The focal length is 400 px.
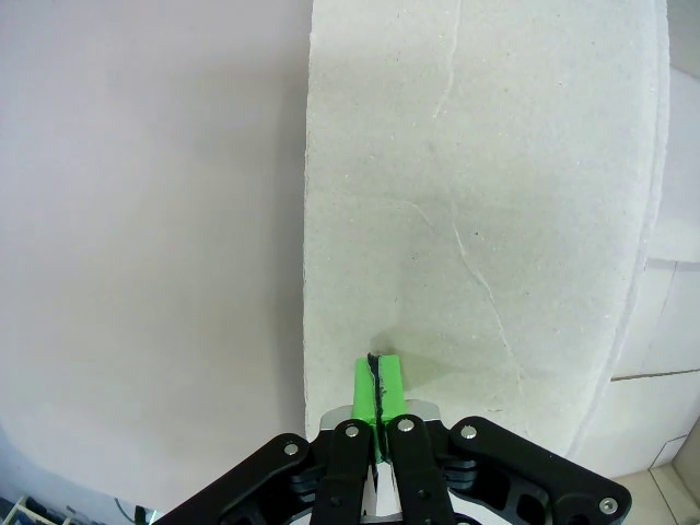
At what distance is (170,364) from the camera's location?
24.4 centimetres

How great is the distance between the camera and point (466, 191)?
0.471ft

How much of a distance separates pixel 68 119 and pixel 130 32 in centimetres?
6.7

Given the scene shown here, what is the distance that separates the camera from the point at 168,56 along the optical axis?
17.8cm

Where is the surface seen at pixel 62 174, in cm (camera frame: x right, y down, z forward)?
(-18.1, -5.9, 20.2)

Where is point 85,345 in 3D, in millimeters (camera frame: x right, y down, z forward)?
(-193, 58, 244)

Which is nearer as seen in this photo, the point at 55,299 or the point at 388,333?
the point at 388,333

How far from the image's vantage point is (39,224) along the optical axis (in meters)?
0.214

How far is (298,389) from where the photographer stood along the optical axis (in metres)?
0.245

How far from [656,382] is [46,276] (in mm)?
472

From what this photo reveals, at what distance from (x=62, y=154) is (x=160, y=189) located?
0.079m

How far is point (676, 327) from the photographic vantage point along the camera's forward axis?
0.727 feet

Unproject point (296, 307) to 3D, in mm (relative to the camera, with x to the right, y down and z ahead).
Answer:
(-29, 24, 225)

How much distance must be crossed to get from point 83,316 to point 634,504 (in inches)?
19.29

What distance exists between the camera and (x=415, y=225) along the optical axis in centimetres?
15.0

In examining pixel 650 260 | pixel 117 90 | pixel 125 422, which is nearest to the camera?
pixel 117 90

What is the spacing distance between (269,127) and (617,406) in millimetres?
314

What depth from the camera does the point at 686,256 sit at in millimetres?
202

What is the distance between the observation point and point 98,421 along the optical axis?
271mm

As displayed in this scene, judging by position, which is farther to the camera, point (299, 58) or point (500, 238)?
point (299, 58)

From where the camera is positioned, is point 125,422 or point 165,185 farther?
point 125,422

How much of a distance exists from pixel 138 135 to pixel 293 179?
0.095 metres

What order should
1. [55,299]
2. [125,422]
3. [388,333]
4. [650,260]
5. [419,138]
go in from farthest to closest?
[125,422], [55,299], [650,260], [388,333], [419,138]
